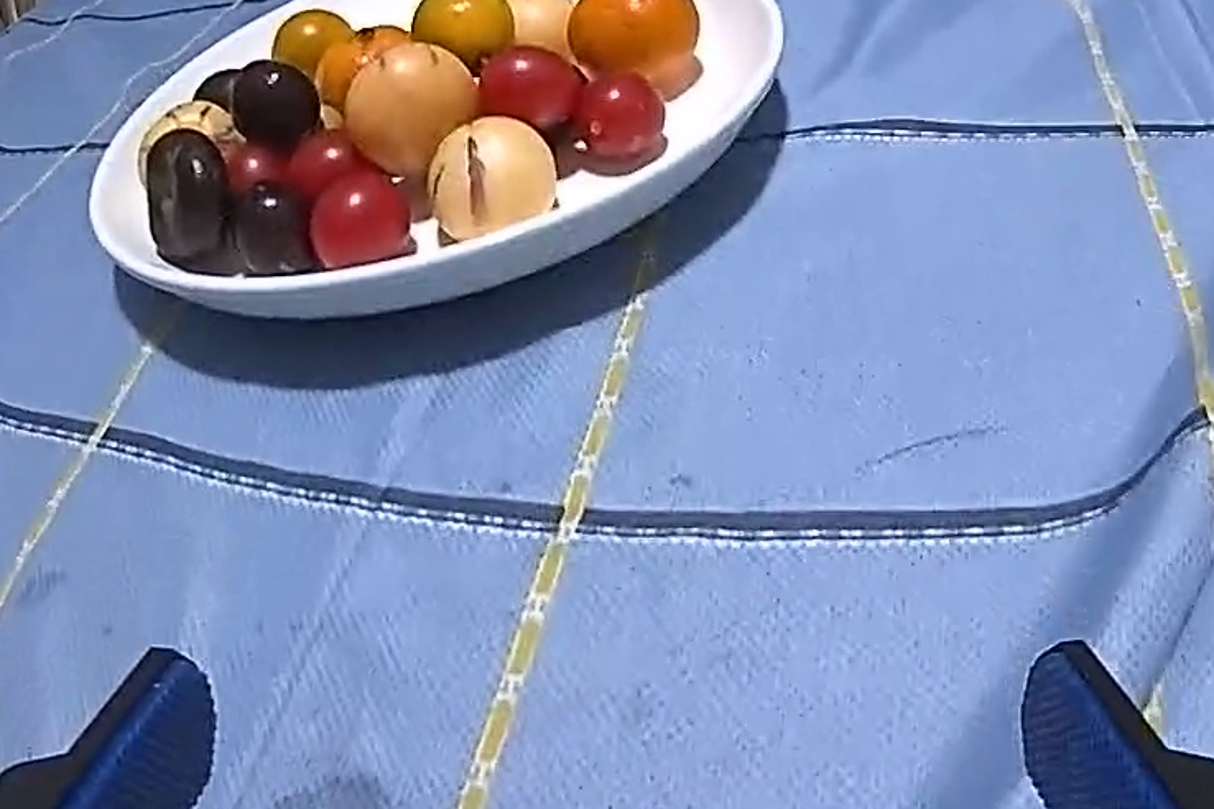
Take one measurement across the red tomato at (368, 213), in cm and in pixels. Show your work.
Physical span ~ 3.2 cm
Endpoints: (309, 234), (407, 201)
Apparent span = sqrt((407 - 309)**2 + (234 - 201)**2) = 103 px
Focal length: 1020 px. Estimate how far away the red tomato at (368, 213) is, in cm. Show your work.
Depth = focal length * physical span / apparent span = 1020 * 3.2 / 103 = 31.7 cm
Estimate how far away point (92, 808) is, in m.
0.078
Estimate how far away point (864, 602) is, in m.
0.208
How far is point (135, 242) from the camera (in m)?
0.310
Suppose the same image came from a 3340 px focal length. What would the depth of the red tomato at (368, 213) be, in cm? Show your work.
Depth = focal length * physical span / apparent span = 3340 * 3.2 / 103 = 103.8 cm
